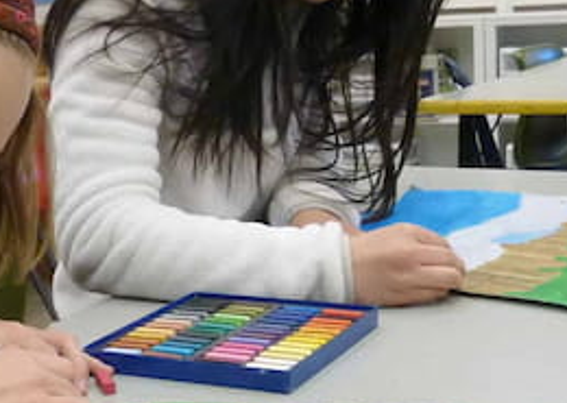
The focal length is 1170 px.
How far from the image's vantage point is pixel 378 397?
0.81m

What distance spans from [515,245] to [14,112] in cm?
63

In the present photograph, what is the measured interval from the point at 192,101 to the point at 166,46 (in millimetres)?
66

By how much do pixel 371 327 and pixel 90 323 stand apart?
24cm

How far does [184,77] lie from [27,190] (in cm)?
33

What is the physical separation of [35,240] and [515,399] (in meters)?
0.46

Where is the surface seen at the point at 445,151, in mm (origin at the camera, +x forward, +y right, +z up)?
(3460, 459, 143)

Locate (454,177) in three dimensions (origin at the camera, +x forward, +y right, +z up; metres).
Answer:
(1.68, 0.24, 0.03)

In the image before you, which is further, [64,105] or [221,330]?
[64,105]

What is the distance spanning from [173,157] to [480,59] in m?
3.61

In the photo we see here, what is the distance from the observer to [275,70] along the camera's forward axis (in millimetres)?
1369

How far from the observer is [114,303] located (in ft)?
3.57

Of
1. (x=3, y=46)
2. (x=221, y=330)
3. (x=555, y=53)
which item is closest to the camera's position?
(x=3, y=46)

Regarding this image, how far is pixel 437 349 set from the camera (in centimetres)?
93

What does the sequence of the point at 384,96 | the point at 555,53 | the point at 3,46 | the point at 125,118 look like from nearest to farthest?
the point at 3,46
the point at 125,118
the point at 384,96
the point at 555,53

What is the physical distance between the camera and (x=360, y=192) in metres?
1.45

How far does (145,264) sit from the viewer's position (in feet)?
3.54

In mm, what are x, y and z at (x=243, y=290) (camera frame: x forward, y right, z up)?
(1071, -37, -81)

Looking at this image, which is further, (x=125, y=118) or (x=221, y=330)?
(x=125, y=118)

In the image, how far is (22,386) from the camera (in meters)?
0.70

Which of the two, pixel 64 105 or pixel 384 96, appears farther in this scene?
pixel 384 96

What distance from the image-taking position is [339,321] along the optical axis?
3.11ft

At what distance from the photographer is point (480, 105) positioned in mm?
2463
